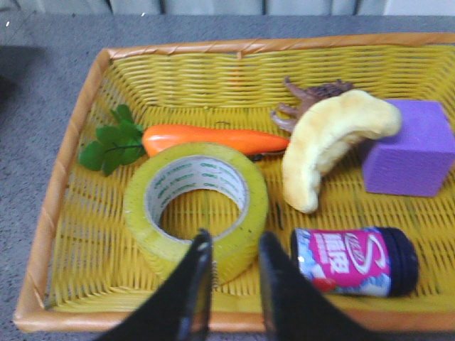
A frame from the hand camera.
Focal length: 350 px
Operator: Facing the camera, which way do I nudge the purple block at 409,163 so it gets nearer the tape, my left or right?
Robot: right
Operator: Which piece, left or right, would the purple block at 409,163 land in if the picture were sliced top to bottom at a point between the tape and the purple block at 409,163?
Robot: right
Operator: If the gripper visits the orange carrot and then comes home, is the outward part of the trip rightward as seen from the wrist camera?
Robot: no
